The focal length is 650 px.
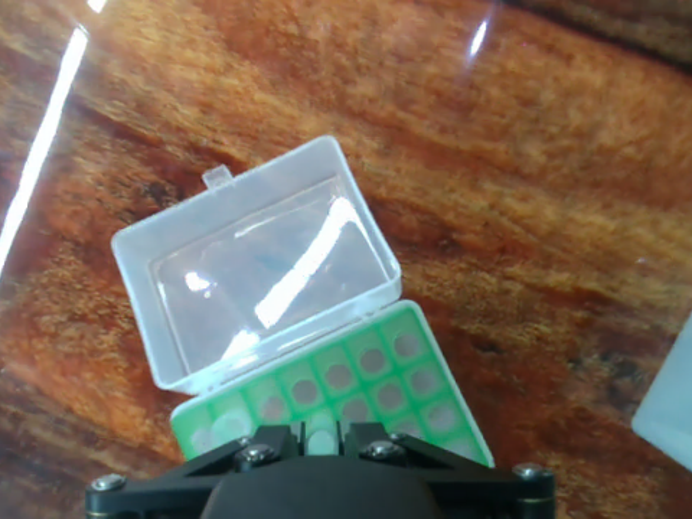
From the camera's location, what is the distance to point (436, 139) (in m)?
0.422

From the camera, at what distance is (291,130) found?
1.386 feet

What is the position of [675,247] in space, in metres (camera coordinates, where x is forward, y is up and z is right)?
(0.421, 0.008, 0.209)

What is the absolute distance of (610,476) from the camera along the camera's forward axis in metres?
0.422

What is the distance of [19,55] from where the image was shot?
424mm

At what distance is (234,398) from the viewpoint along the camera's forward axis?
0.290 meters

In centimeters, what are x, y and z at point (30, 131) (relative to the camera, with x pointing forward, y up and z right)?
(42.4, 8.4, -20.7)

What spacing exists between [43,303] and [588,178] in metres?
0.363

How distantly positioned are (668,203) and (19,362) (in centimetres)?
43.2

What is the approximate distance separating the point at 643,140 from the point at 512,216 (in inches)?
3.76

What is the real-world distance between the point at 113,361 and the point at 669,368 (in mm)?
351

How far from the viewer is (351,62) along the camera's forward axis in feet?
1.384

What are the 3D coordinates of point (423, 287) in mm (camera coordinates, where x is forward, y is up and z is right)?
(423, -18, 50)

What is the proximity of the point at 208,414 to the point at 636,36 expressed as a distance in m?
0.350

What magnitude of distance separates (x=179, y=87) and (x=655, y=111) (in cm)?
30.6

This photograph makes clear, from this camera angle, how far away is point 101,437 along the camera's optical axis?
425 millimetres

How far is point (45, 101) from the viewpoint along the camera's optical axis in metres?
0.424

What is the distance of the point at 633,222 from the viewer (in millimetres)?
421
